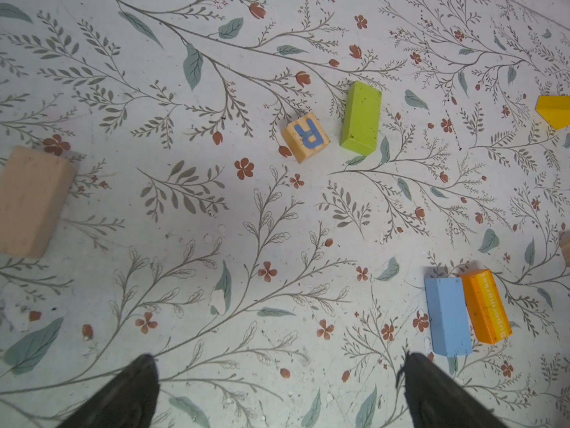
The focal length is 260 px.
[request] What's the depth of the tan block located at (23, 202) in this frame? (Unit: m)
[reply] It's about 0.154 m away.
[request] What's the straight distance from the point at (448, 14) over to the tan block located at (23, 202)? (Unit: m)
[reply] Around 0.471 m.
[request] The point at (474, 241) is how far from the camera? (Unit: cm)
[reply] Roughly 27.1 cm.
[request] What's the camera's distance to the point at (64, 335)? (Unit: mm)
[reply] The depth is 157 mm.
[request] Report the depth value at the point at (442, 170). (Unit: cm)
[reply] Roughly 27.9 cm.
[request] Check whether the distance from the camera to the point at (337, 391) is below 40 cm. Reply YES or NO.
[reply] YES
